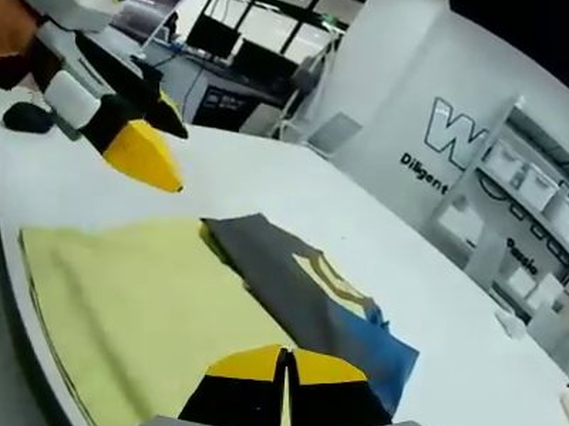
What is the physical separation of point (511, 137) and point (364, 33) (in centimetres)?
164.8

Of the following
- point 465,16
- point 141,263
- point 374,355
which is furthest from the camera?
point 465,16

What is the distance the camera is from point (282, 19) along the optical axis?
3.517m

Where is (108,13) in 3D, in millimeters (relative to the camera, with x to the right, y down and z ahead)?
(-114, -131, 139)

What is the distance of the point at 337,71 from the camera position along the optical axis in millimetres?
2540

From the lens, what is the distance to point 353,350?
0.337 m

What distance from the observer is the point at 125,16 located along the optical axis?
1.868 ft

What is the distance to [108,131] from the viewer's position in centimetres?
13.3

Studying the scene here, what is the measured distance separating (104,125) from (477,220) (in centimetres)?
243.6

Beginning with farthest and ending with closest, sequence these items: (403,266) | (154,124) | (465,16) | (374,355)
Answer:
1. (465,16)
2. (403,266)
3. (374,355)
4. (154,124)

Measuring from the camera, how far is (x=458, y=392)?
36.4cm

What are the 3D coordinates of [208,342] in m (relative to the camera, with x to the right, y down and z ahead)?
(-0.070, 0.120, 0.253)

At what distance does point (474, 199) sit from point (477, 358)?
227.2 centimetres

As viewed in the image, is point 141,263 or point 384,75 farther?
point 384,75

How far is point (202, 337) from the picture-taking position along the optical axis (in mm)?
256

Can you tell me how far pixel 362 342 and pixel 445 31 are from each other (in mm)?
3048

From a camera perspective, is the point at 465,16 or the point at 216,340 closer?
the point at 216,340

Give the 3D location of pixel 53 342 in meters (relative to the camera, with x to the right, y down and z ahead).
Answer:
(-0.175, 0.100, 0.162)

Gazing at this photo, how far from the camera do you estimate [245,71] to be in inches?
130.99

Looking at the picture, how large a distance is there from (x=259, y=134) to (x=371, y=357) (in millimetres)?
2611

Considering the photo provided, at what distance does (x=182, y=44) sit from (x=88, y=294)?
9.141ft

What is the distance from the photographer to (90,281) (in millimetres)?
228

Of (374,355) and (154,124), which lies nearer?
(154,124)
